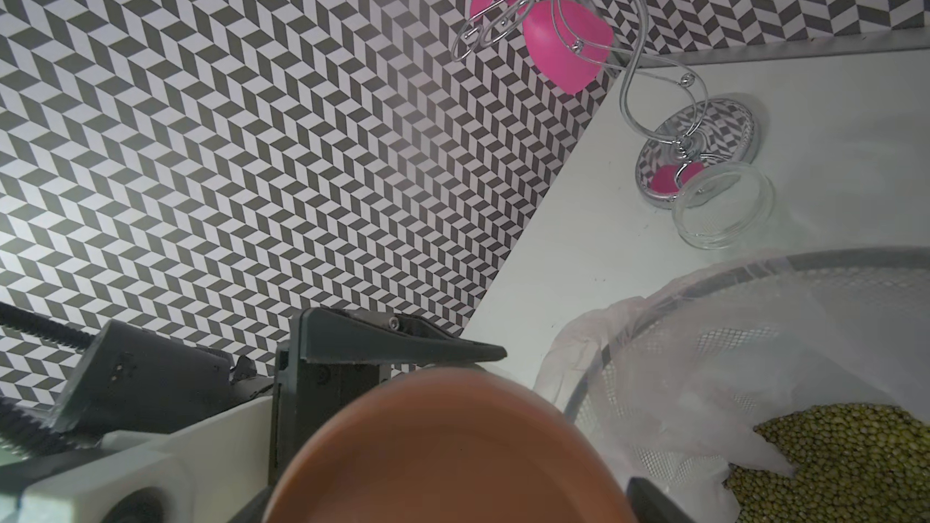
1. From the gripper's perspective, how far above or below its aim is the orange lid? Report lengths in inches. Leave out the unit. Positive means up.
+0.8
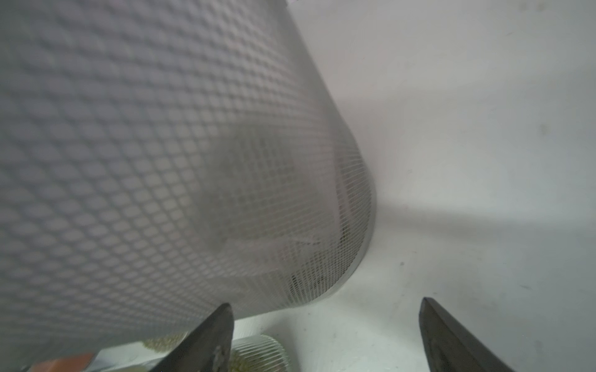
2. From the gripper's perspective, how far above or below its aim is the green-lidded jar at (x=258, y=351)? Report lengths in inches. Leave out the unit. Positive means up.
-4.8
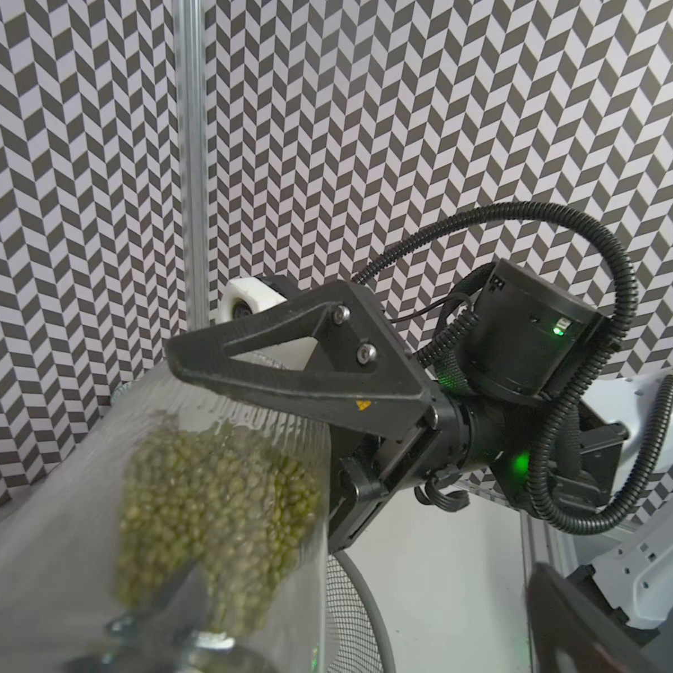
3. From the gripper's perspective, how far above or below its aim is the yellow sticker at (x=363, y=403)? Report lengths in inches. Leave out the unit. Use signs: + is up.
+0.8
